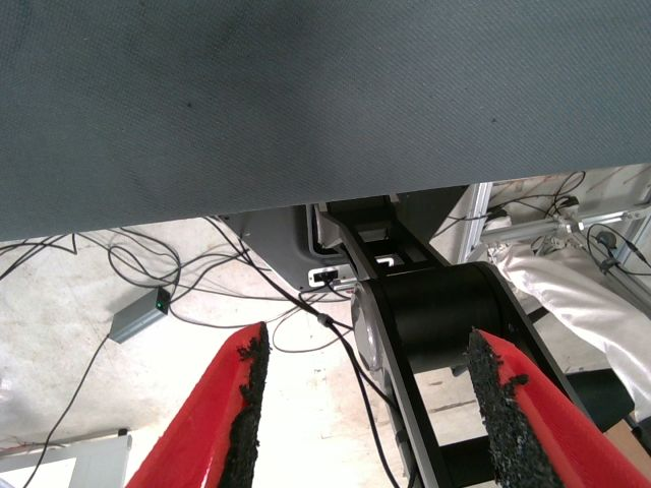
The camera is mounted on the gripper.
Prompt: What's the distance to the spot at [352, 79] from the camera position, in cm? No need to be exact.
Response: Around 12 centimetres.

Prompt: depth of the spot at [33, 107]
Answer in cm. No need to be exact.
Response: Around 11 centimetres.

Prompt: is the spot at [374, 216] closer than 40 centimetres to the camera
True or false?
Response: False.

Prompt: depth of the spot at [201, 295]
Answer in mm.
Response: Around 1378 millimetres.

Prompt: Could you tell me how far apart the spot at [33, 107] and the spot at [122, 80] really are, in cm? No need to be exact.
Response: Around 3 centimetres.

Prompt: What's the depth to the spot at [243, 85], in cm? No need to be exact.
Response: Around 12 centimetres.

